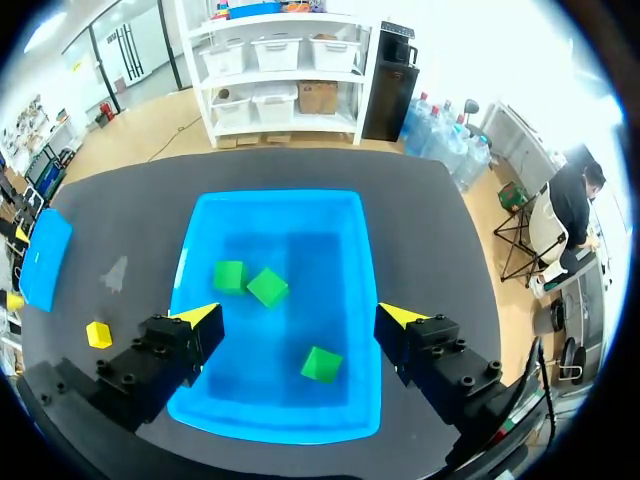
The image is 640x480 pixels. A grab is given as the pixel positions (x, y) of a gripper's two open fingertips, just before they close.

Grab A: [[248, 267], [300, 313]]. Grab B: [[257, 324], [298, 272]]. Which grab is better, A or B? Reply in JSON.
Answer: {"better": "B", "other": "blocked"}

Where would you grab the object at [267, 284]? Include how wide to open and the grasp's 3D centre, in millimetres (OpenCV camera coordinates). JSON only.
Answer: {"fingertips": [[257, 317], [294, 276]], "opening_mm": 59, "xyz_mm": [-32, 67, 214]}

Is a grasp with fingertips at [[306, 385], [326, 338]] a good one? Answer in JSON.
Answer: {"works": true}

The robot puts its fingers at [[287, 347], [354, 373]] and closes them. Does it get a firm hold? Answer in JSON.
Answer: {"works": false, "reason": "blocked"}

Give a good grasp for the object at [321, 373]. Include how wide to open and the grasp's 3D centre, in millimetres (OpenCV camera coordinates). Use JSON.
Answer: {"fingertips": [[310, 390], [329, 334]], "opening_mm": 63, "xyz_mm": [13, 128, 179]}

